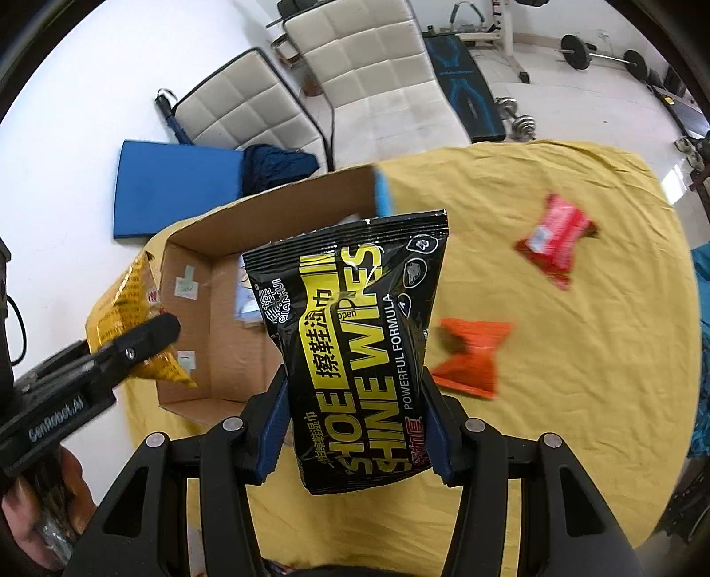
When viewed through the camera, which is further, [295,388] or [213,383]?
[213,383]

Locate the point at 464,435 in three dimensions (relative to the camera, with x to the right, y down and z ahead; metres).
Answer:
(0.034, 0.040, 0.070)

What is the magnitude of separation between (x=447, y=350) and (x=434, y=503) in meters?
0.193

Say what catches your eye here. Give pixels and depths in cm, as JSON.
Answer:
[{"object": "yellow cloth", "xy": [577, 400], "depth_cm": 21.8}, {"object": "red packet", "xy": [555, 238], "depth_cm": 24.0}, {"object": "orange packet", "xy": [471, 360], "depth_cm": 23.9}]

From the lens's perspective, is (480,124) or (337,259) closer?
(337,259)

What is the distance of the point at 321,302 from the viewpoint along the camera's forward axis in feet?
0.321

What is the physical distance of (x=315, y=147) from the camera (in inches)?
32.11

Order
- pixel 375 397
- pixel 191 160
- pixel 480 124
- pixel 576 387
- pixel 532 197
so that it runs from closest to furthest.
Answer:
pixel 375 397
pixel 576 387
pixel 532 197
pixel 191 160
pixel 480 124

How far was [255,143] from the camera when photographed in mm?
795

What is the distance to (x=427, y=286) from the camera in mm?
92

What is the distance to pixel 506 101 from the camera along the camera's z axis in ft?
2.979

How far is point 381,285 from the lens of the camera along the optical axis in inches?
3.56

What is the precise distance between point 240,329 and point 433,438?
36.3 centimetres

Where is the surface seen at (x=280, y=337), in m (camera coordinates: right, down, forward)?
(-0.028, 0.014, 0.103)

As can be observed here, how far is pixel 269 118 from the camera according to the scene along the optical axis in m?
0.713

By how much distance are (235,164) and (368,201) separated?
70.5 cm

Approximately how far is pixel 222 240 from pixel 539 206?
43.9 centimetres

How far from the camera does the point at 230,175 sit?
746 mm
